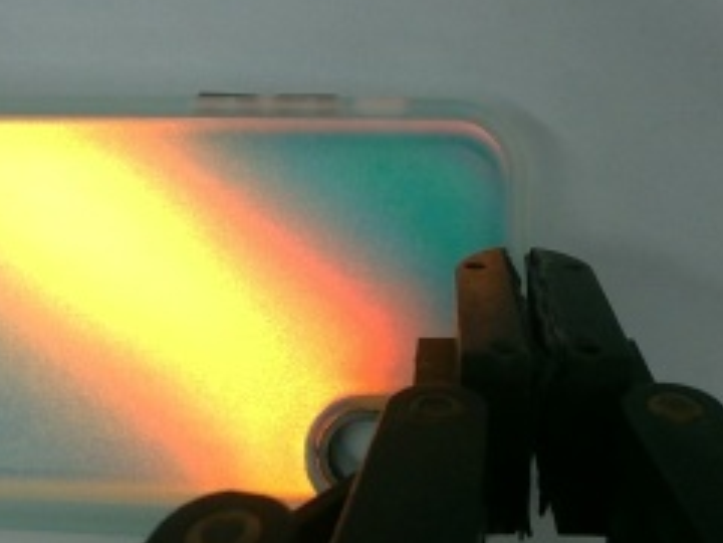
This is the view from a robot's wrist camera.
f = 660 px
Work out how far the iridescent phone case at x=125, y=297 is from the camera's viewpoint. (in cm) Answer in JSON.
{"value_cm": 12.7}
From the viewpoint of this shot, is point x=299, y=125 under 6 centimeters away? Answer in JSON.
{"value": false}
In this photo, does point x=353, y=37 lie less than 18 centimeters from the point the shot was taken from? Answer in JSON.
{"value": true}
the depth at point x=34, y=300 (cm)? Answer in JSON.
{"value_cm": 12.9}
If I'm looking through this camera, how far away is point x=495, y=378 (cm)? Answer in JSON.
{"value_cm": 6.9}
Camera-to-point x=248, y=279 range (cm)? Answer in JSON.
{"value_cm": 12.3}
